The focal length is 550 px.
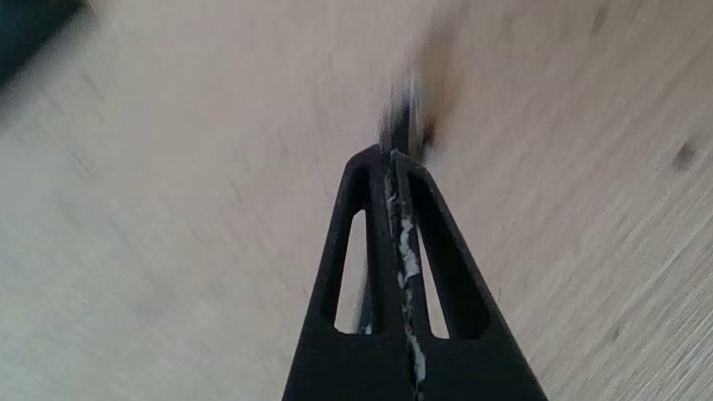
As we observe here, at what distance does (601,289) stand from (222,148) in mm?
120

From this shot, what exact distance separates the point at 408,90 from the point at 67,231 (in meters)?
0.120

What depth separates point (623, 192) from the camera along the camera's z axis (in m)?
0.157

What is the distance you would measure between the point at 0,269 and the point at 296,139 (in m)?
0.108

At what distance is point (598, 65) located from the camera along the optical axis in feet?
0.532

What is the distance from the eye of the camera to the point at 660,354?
15.0 cm

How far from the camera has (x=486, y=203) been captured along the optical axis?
161 millimetres

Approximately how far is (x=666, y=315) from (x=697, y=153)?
0.046m

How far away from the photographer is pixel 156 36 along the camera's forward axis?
0.181 m

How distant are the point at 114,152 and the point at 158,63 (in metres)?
0.033

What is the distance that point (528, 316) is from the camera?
156 millimetres

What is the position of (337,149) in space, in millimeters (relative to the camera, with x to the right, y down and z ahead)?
(-6, -16, 168)

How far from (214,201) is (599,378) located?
4.85 inches

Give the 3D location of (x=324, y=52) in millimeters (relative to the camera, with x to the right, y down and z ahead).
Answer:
(-10, -47, 173)

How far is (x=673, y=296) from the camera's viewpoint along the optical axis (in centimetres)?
15.2

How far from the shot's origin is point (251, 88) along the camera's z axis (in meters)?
0.174

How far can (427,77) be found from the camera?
168 mm

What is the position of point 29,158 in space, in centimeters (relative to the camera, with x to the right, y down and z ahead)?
(-11.1, -1.4, 18.0)
